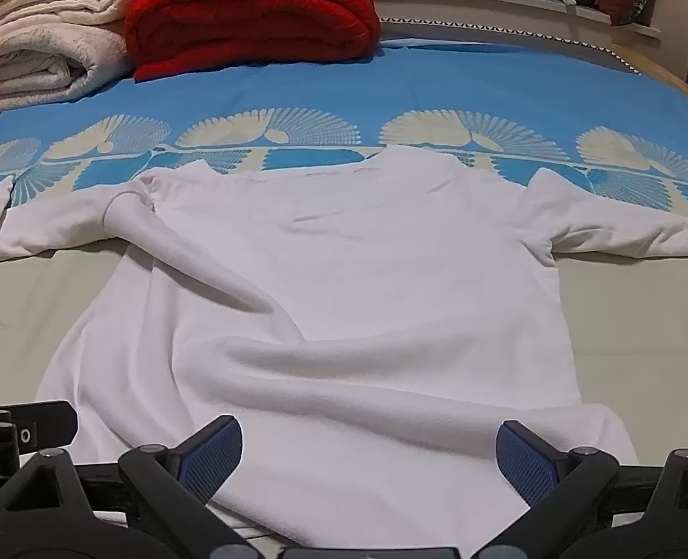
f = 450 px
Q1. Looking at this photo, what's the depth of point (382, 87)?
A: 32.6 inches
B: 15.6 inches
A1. A: 32.6 inches

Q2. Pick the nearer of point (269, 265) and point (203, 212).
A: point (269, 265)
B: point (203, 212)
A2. A: point (269, 265)

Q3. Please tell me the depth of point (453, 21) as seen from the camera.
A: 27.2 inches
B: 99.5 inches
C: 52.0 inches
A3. C: 52.0 inches

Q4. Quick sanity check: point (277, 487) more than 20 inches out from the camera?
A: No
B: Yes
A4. A: No

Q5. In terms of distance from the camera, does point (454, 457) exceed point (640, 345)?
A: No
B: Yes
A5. A: No

